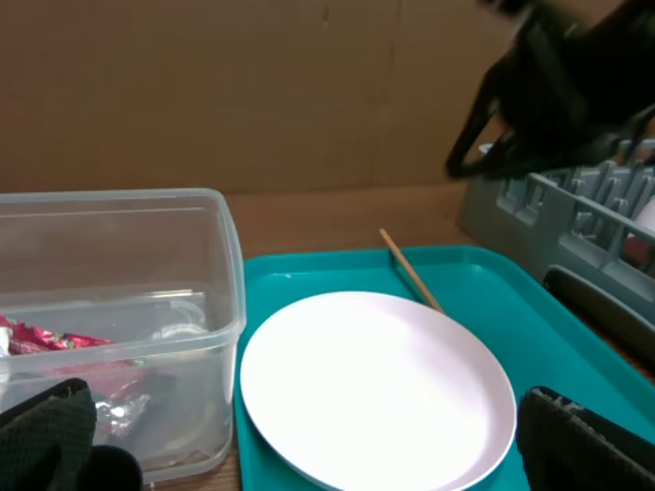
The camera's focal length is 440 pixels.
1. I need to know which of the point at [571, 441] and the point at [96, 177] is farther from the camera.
The point at [96, 177].
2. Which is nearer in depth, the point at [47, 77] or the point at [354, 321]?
The point at [354, 321].
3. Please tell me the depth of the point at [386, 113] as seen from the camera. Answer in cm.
Roughly 62.8 cm.
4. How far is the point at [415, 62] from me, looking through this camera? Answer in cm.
Roughly 60.4 cm.
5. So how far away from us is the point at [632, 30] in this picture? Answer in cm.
Roughly 22.7 cm.
